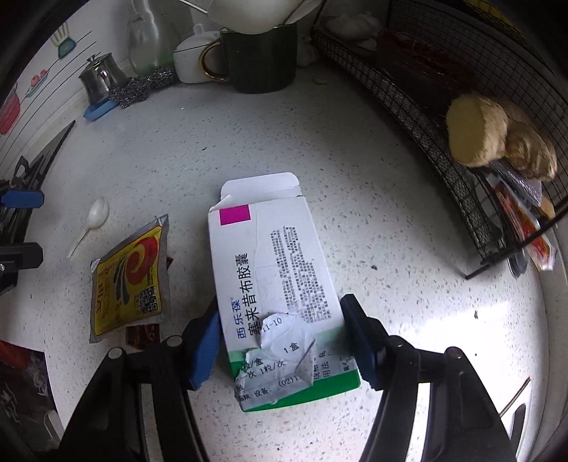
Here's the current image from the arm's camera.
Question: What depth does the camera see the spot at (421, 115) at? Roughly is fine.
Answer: 142 mm

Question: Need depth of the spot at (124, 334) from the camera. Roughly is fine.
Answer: 117 mm

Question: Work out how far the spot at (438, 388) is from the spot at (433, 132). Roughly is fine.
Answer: 182 mm

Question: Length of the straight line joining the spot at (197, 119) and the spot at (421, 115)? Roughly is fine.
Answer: 236 mm

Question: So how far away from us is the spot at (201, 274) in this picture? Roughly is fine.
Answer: 138 mm

